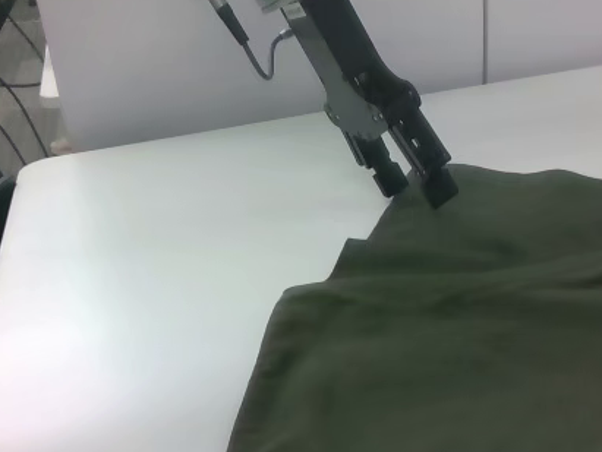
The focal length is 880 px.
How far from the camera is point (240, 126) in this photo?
812 mm

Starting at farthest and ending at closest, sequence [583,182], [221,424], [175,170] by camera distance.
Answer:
[175,170] → [583,182] → [221,424]

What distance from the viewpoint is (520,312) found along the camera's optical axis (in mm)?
477

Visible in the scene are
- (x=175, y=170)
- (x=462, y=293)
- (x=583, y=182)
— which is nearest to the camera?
(x=462, y=293)

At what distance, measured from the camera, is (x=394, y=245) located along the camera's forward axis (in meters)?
0.556

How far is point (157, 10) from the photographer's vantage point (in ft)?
2.545

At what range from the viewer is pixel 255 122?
2.729ft

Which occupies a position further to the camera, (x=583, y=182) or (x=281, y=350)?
(x=583, y=182)

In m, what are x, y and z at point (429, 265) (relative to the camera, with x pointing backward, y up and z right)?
(-0.531, -0.024, 0.076)

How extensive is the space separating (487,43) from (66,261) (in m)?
0.444

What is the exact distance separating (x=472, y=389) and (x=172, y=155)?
0.412 m

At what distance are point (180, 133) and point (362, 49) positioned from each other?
0.328 meters

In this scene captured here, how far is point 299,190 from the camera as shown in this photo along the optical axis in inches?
26.13

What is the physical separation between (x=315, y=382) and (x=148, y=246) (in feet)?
0.693

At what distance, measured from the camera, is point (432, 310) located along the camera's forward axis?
19.15 inches

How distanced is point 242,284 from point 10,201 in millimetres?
260

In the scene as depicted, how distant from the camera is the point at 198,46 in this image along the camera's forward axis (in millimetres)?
795

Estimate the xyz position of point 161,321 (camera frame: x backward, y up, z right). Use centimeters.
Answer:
(-51.3, -5.6, -8.1)

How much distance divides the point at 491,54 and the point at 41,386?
0.541 m

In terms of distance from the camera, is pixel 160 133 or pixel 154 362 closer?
pixel 154 362

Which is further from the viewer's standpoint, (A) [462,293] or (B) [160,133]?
(B) [160,133]

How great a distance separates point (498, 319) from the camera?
1.555 feet

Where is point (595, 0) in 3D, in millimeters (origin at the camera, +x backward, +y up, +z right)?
(-827, 202, 263)
